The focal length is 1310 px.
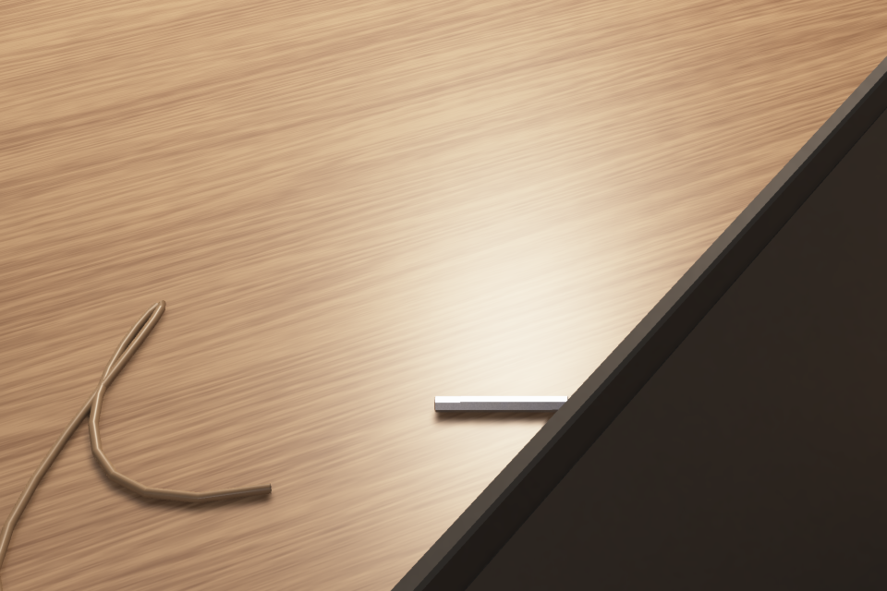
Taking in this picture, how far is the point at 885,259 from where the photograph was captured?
425 millimetres

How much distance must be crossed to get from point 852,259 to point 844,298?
0.013 m

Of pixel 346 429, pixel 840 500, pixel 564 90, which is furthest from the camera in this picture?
pixel 564 90

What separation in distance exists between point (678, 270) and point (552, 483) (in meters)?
0.381

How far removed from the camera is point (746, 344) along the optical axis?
364mm

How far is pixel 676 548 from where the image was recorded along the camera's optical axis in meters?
0.337

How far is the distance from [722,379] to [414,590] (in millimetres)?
122

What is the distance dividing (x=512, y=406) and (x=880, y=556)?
0.207 metres

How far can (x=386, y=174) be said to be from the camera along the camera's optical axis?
29.84 inches

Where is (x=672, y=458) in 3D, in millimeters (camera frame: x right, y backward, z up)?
(59, -337, -42)

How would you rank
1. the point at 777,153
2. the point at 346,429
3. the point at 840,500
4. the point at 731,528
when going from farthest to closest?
the point at 777,153, the point at 346,429, the point at 840,500, the point at 731,528

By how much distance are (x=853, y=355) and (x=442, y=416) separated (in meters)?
0.228

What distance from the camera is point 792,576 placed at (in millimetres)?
376

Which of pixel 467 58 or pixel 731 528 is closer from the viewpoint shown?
pixel 731 528

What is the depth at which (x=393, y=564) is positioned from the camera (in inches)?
20.66

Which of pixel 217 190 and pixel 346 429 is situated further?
pixel 217 190

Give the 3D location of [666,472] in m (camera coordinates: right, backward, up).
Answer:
(0.057, -0.335, -0.045)

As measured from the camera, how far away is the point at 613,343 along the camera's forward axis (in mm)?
626

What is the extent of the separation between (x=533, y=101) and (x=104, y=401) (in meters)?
0.341

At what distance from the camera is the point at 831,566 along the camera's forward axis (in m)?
0.391

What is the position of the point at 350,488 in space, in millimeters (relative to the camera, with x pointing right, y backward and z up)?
(-40, -560, -83)

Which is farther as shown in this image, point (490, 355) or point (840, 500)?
point (490, 355)

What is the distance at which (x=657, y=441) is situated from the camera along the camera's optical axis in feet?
1.092
